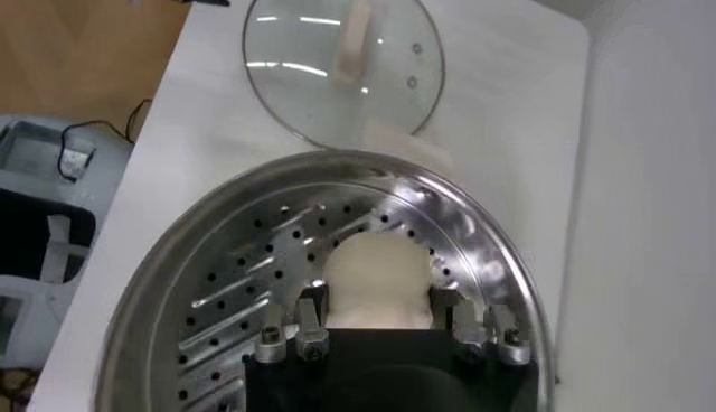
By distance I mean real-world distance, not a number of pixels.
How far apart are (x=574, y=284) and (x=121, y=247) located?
0.584 metres

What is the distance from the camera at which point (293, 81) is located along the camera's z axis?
481 mm

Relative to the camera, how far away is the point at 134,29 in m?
1.144

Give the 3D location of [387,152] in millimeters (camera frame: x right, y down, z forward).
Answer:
(34, -73, 490)

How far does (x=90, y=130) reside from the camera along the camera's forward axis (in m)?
0.887

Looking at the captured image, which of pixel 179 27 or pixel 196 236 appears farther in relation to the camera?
pixel 179 27

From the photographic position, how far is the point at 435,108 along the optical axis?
0.514 m

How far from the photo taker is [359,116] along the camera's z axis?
19.34 inches

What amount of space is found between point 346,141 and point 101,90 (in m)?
1.013

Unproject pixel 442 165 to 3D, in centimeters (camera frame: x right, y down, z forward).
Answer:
(11.1, -5.9, 50.6)

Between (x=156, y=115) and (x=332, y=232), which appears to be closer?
(x=332, y=232)

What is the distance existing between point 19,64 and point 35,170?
41.7 centimetres

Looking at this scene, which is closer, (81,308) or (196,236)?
(196,236)

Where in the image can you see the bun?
(375,278)

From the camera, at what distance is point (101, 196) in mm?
851

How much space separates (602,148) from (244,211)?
1.682 ft

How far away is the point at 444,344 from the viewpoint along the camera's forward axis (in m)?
0.154

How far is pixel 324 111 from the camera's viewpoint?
0.482 m
